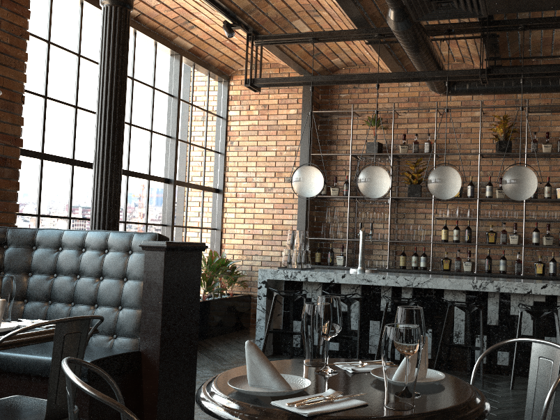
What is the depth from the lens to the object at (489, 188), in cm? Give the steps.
Edge pixels: (489, 176), (488, 198)
Physical size across the view ≈ 28.5 cm
Size in the image = √((489 - 488)² + (198 - 176)²) = 22 px
Focal length ≈ 620 px
Distance = focal length × physical size / size in the image = 620 × 28.5 / 22 = 803.2 cm
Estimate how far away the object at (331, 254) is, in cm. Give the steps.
Edge pixels: (331, 243), (329, 266)
Physical size across the view ≈ 30.0 cm
Size in the image = √((331 - 329)² + (266 - 243)²) = 23 px
Distance = focal length × physical size / size in the image = 620 × 30.0 / 23 = 808.7 cm
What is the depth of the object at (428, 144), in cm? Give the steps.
Edge pixels: (428, 132), (428, 153)
Physical size across the view ≈ 27.4 cm
Size in the image = 153 - 132 = 21 px
Distance = focal length × physical size / size in the image = 620 × 27.4 / 21 = 809.0 cm
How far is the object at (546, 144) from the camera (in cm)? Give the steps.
Edge pixels: (547, 131), (547, 153)
Physical size across the view ≈ 27.8 cm
Size in the image = 153 - 131 = 22 px
Distance = focal length × physical size / size in the image = 620 × 27.8 / 22 = 783.5 cm
